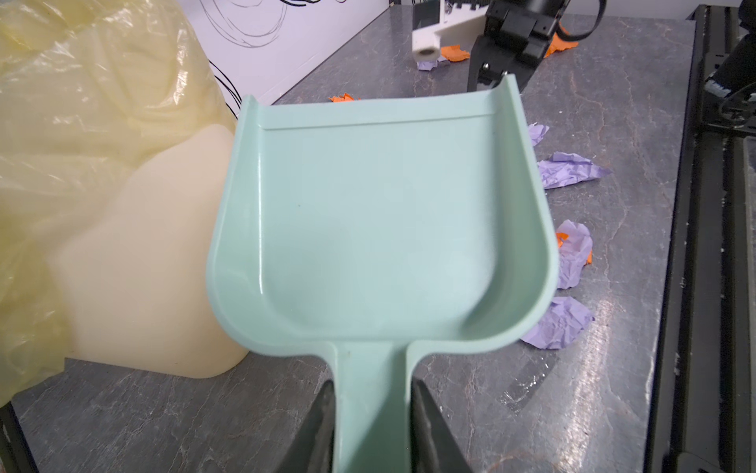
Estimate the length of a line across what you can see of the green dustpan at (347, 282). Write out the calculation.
Physical size ≈ 13.1 cm
Opposite edges: (208, 294), (557, 266)
Size in pixels = √((557 − 208)² + (294 − 266)²) = 350 px
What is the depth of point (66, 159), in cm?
11.8
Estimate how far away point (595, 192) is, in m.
0.350
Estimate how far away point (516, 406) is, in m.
0.242
